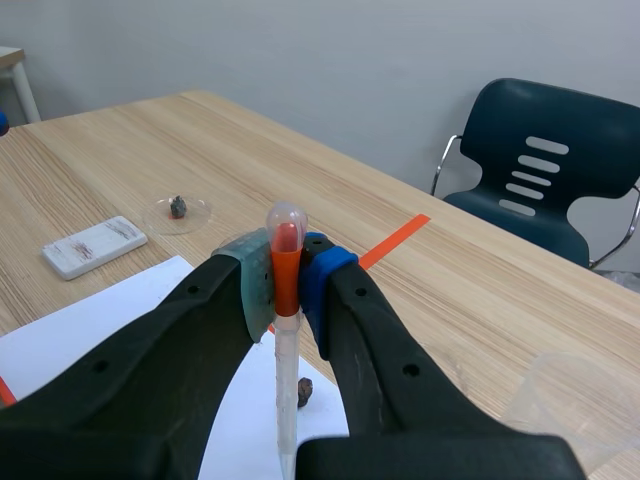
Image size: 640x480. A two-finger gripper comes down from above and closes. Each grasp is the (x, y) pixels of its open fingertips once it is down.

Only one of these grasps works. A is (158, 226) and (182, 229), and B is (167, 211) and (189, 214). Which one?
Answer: B

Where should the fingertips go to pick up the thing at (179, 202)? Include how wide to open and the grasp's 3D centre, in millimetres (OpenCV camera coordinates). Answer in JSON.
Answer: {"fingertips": [[163, 213], [193, 210]], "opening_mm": 40, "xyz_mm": [-209, -37, 554]}

